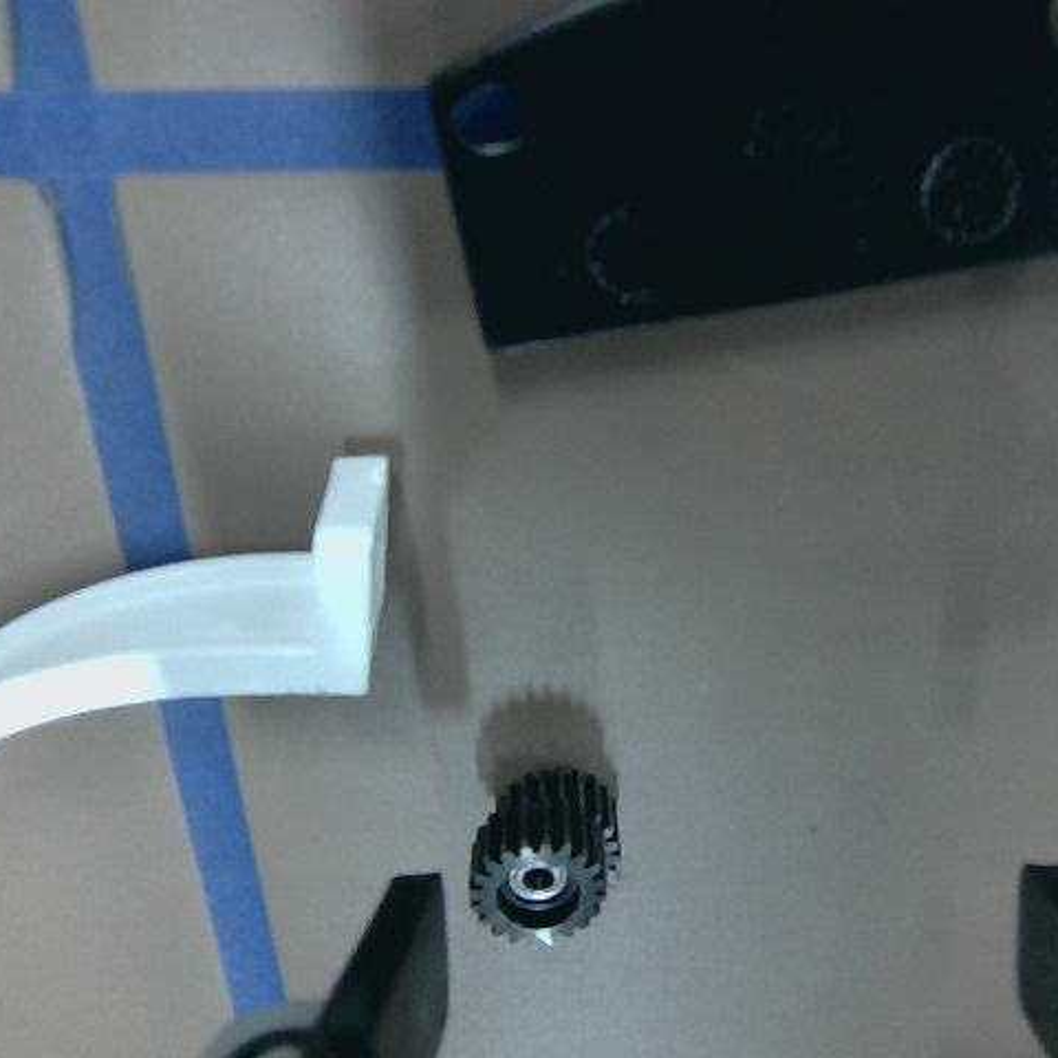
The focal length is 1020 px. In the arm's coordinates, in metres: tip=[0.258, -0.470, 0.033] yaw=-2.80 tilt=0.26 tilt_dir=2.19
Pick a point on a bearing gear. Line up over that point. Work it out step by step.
Bearing gear: at (545, 854)
Going straight down, the gripper lands at: (706, 801)
Error right in the picture ≈ -0.028 m
Error up in the picture ≈ 0.004 m
Picture right, in the arm's axes = (cos(yaw), sin(yaw)) = (cos(-2.80), sin(-2.80)) = (-0.942, -0.335)
Picture up, in the arm's axes = (-sin(yaw), cos(yaw)) = (0.335, -0.942)
Move = error right × picture right + error up × picture up = -0.028 × (-0.942, -0.335) + 0.004 × (0.335, -0.942) = (0.028, 0.006) m
Goal = tip + move = (0.258, -0.470) + (0.028, 0.006) = (0.286, -0.464) m
Length of the move = √(0.028² + 0.006²) = 0.029 m
Already lined up (within 0.02 m)? 0.029 ≥ 0.02, so no
